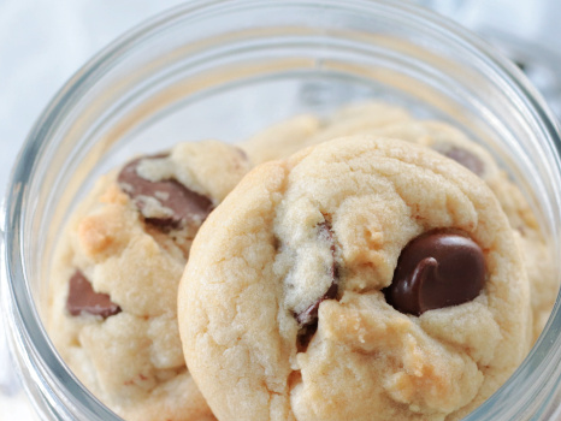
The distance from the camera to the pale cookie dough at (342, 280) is 22.3 centimetres.
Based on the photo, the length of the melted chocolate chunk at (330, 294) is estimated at 2.1 centimetres.
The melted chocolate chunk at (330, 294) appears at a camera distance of 22.2 centimetres.
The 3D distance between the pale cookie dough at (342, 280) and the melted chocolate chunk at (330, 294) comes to 0.3 centimetres.
